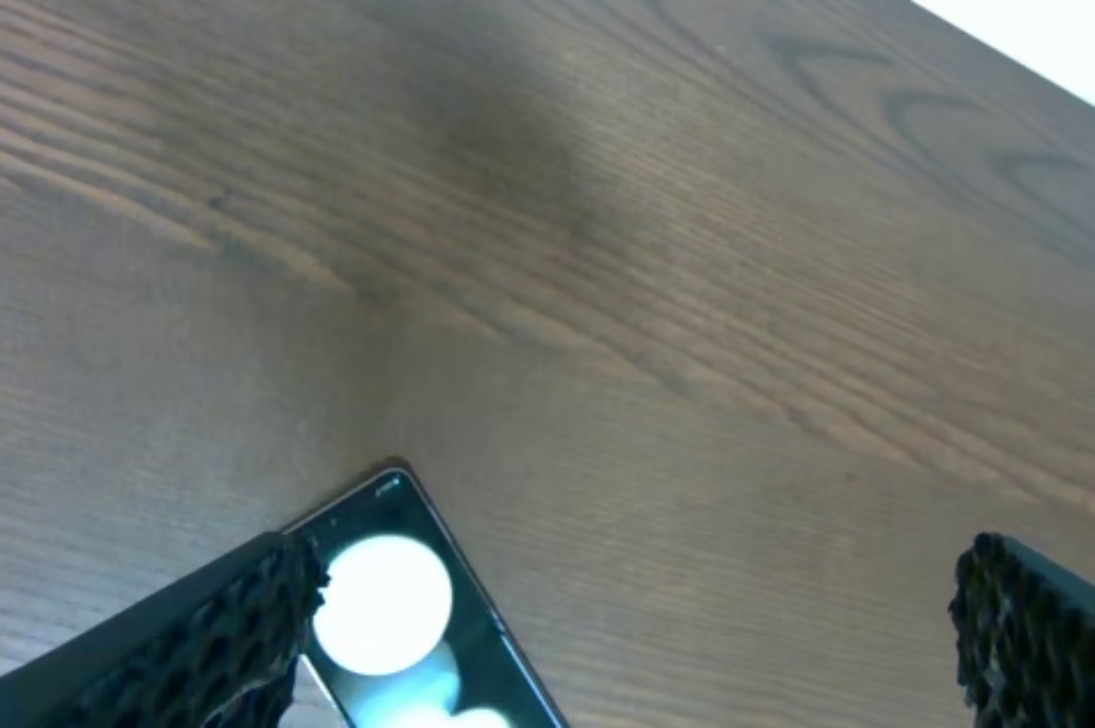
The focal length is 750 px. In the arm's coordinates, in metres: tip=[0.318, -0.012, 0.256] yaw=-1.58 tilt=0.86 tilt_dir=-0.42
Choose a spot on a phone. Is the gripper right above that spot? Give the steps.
Phone: at (466, 685)
Where the gripper would land: (381, 556)
Error right in the picture ≈ 0.041 m
Error up in the picture ≈ -0.054 m
Picture right, in the arm's axes = (cos(yaw), sin(yaw)) = (cos(-1.58), sin(-1.58)) = (-0.009, -1.000)
Picture up, in the arm's axes = (-sin(yaw), cos(yaw)) = (1.000, -0.009)
Move = error right × picture right + error up × picture up = 0.041 × (-0.009, -1.000) + (-0.054) × (1.000, -0.009) = (-0.054, -0.041) m
New position = tip + move = (0.318, -0.012) + (-0.054, -0.041) = (0.264, -0.053) m
Length of the move = √((-0.054)² + (-0.041)²) = 0.068 m
Lined up (within 0.02 m)? 0.068 ≥ 0.02, so no
